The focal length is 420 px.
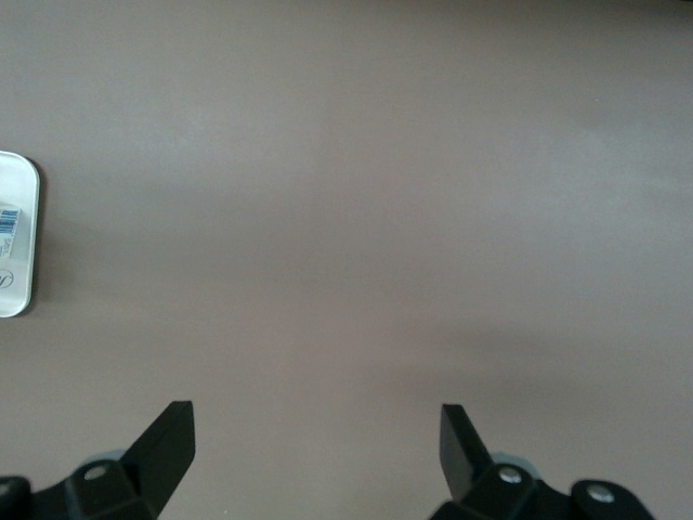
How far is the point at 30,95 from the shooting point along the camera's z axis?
539 mm

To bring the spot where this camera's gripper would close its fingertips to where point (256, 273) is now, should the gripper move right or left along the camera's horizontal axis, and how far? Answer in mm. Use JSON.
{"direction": "left", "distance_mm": 116}

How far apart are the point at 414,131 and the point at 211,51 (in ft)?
0.924

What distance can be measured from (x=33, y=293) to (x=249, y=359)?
1.015ft

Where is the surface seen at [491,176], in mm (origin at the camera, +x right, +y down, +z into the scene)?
(191, -115, 562)

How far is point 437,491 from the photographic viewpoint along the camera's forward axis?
617 millimetres

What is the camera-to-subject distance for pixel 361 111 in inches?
21.61

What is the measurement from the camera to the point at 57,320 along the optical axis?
1.888 feet

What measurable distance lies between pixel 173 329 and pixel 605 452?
25.63 inches

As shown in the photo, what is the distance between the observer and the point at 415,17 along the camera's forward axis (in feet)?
1.757

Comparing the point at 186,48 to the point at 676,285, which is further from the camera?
the point at 676,285

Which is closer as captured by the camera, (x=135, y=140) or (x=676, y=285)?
(x=135, y=140)

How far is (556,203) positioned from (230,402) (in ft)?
1.746

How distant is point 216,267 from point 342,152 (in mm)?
231

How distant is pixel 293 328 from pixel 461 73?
1.341 ft

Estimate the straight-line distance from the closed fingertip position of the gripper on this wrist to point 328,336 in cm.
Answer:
42.4

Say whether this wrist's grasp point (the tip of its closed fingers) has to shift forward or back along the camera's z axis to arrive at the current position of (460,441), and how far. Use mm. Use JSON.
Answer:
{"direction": "back", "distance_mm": 43}

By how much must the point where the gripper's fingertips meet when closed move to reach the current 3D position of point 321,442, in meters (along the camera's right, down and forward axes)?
(-0.030, 0.202, 0.441)

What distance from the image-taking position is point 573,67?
54.7 centimetres

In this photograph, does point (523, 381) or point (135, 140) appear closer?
point (135, 140)

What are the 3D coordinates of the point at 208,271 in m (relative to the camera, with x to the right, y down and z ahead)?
(-0.192, 0.013, 0.571)

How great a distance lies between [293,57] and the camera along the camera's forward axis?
53.9 centimetres

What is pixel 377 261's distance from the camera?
1.882 ft

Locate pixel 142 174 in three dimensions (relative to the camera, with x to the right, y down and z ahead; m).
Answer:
(-0.275, -0.115, 0.554)

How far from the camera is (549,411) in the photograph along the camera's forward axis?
23.77 inches
